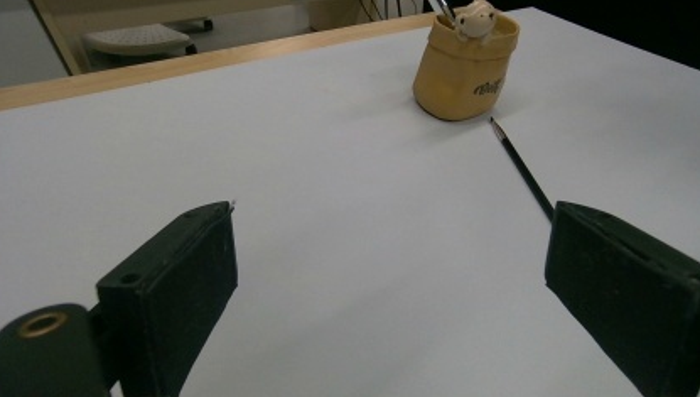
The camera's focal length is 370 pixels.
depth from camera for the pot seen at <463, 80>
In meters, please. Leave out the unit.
0.313

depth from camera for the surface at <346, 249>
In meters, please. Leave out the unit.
0.232

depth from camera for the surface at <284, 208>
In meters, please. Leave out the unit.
0.255

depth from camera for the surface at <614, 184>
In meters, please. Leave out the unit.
0.288

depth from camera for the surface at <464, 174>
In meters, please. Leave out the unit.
0.289

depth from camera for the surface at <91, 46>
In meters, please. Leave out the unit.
1.627

